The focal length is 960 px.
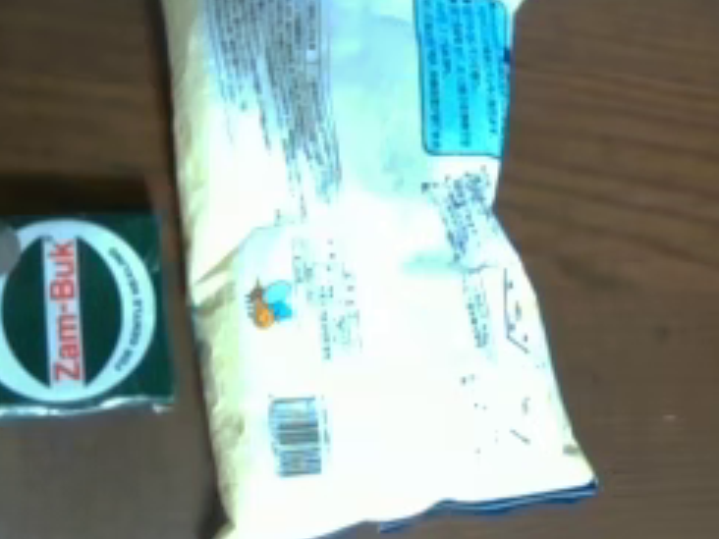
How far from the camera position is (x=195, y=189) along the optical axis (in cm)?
31.4

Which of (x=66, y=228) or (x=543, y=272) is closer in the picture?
(x=66, y=228)

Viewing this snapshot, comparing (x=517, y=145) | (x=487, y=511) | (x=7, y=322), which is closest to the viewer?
(x=7, y=322)

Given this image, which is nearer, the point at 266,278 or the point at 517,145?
the point at 266,278

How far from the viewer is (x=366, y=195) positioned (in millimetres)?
301

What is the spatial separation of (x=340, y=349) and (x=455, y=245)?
4.9 cm

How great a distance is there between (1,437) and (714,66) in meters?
0.33

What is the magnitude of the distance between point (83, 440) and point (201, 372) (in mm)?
44

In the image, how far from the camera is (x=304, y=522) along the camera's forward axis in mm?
306

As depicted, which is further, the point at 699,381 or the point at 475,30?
the point at 699,381

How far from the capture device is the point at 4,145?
0.32m

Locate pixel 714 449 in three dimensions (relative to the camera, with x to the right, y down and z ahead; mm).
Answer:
(147, 74, 395)

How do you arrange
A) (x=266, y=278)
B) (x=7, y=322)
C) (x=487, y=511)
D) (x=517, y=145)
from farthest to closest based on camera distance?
(x=517, y=145) → (x=487, y=511) → (x=266, y=278) → (x=7, y=322)

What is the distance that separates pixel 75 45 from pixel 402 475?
7.24 inches

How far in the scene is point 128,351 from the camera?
301 millimetres

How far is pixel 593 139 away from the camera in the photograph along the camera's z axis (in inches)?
15.56

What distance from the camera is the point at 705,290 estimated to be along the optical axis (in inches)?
15.86

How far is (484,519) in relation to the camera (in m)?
0.36

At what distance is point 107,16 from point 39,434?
0.14 m

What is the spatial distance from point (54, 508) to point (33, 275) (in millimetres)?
77

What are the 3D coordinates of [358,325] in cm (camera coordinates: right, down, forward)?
(0.0, 1.8, 31.0)

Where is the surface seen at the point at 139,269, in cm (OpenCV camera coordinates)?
(-7.0, 0.0, 30.7)

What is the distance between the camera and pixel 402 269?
308mm
